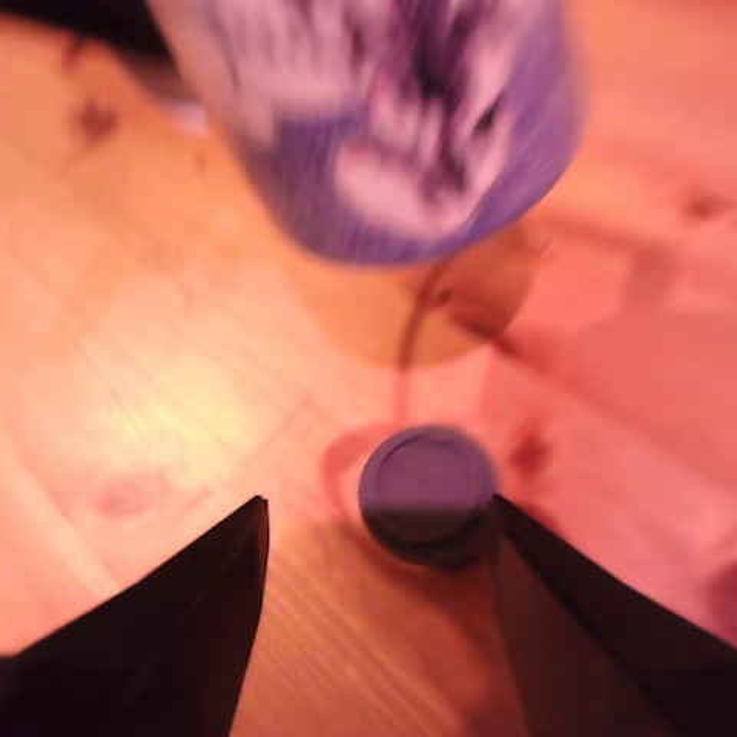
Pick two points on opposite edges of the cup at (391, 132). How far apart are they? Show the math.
True size ≈ 7.3 cm
Opposite edges: (228, 132), (578, 132)
Size in pixels = 578 − 228 = 350 px
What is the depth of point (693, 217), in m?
0.251
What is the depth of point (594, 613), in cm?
8.8
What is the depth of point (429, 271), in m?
0.268
